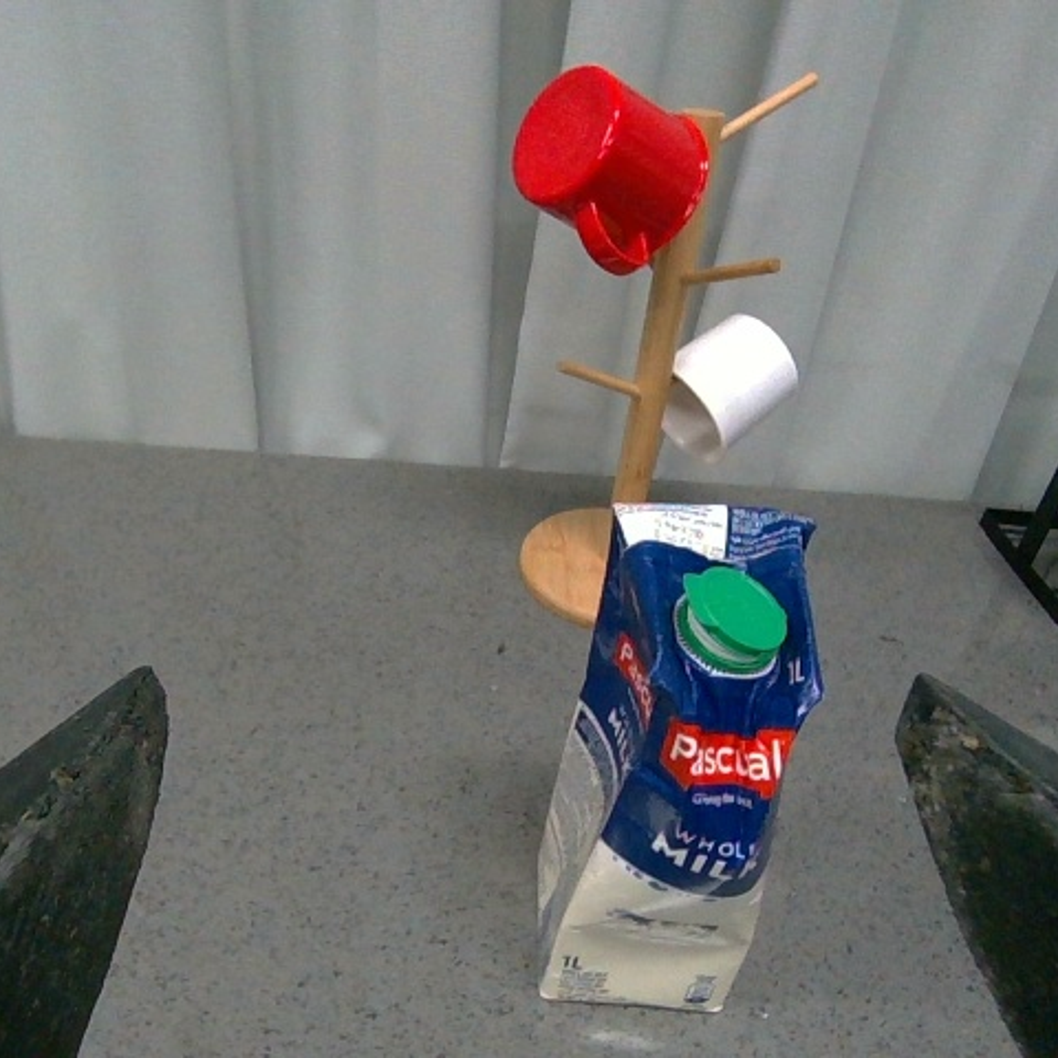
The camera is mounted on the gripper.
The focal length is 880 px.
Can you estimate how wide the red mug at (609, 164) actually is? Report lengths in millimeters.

Looks like 65 mm.

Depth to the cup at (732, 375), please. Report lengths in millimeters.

About 513 mm from the camera.

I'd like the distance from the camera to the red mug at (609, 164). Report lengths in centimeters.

It's roughly 39.3 cm from the lens.

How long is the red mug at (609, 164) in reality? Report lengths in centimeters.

That's around 9.2 cm.

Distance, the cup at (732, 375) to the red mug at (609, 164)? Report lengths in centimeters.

Close to 16.9 cm.

